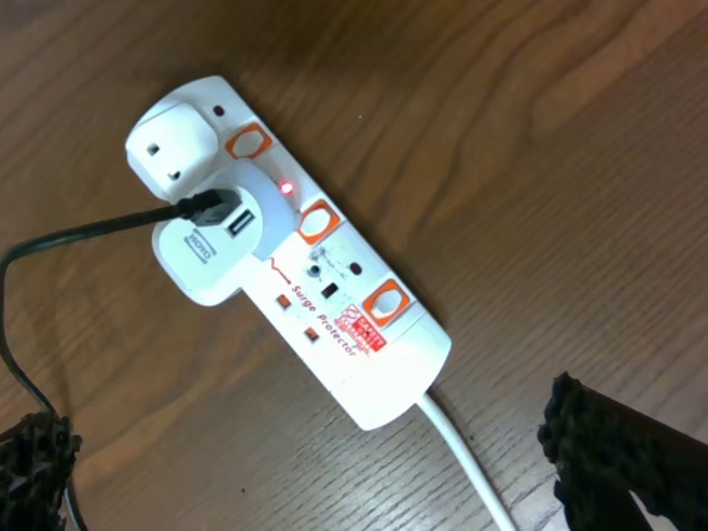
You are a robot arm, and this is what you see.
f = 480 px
<question>The switch at pixel (314, 221) vs. the white adapter at pixel (201, 252) — which is nearer the gripper?
(A) the switch (B) the white adapter</question>
<answer>(B) the white adapter</answer>
